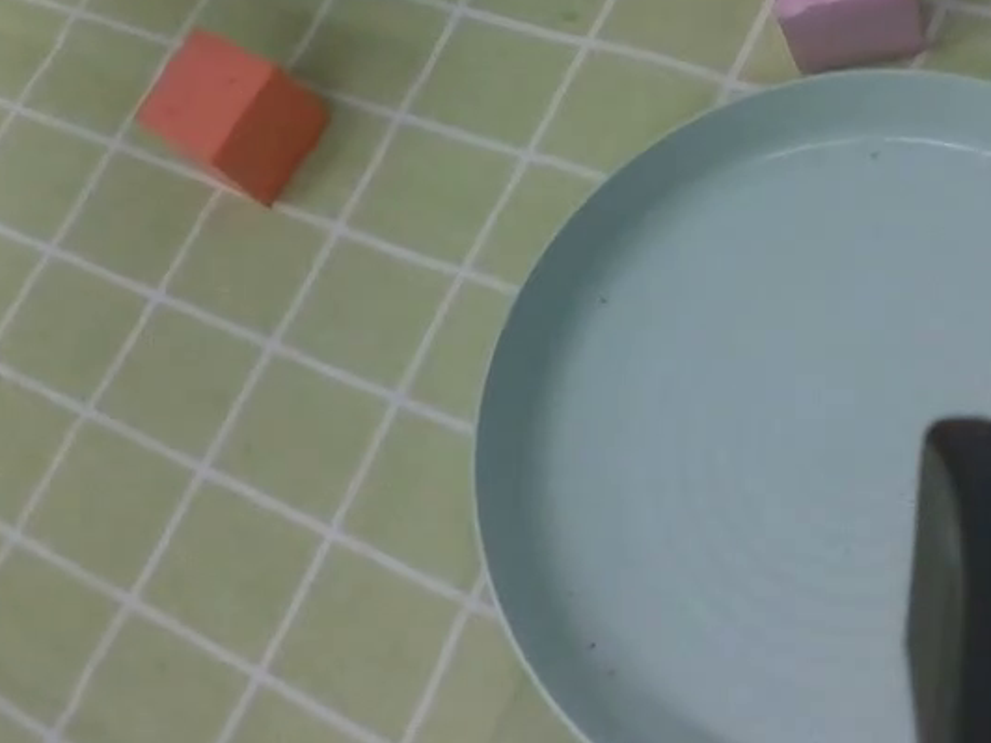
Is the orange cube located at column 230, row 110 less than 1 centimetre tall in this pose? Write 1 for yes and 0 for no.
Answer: 0
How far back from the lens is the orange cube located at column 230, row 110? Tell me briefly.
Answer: That's 49.2 centimetres.
